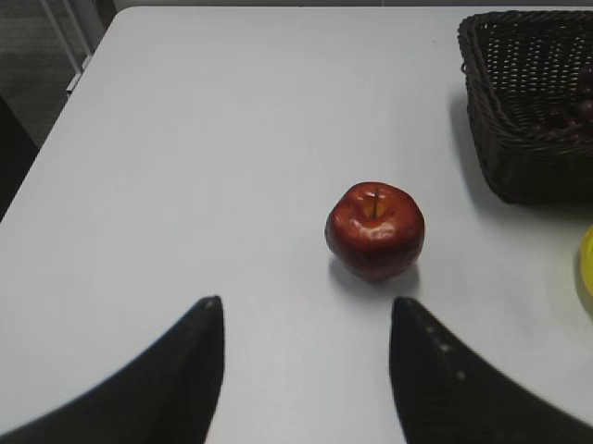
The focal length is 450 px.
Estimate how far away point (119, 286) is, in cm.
38.5
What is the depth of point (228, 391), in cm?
33.2
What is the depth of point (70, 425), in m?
0.07
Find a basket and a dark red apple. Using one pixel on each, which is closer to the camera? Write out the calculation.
Basket: at (523, 55), depth ~ 48.3 cm
Dark red apple: at (375, 224), depth ~ 33.5 cm
Compare the depths: 33.5 < 48.3
Closer: dark red apple
